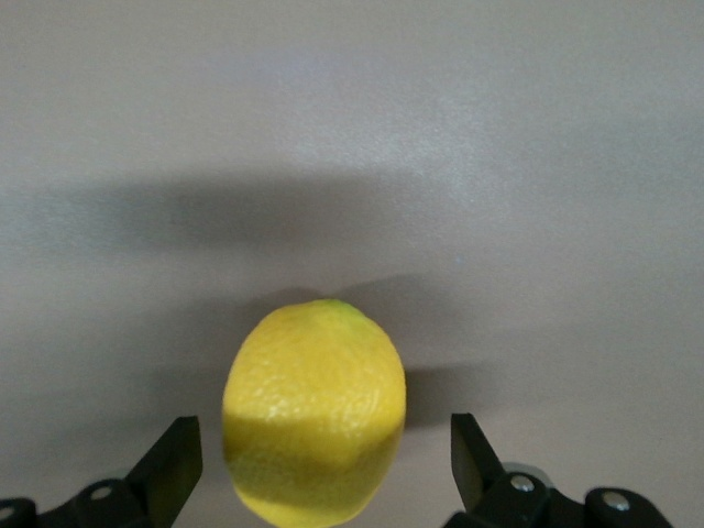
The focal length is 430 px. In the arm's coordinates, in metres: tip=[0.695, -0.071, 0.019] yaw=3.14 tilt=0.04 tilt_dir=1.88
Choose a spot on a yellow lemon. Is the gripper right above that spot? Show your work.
Yellow lemon: at (314, 413)
Going straight down, the gripper lands at: (326, 420)
Offset right in the picture: about -0.001 m
Offset up in the picture: about 0.021 m
Picture right, in the arm's axes = (cos(yaw), sin(yaw)) = (cos(3.14), sin(3.14)) = (-1.000, 0.002)
Picture up, in the arm's axes = (-sin(yaw), cos(yaw)) = (-0.002, -1.000)
Move = offset right * picture right + offset up * picture up = -0.001 * (-1.000, 0.002) + 0.021 * (-0.002, -1.000) = (0.001, -0.021) m
New position = tip + move = (0.695, -0.071) + (0.001, -0.021) = (0.696, -0.092) m
Length of the move = sqrt(0.001^2 + (-0.021)^2) = 0.021 m
Lined up (within 0.02 m)? 0.021 >= 0.02, so no
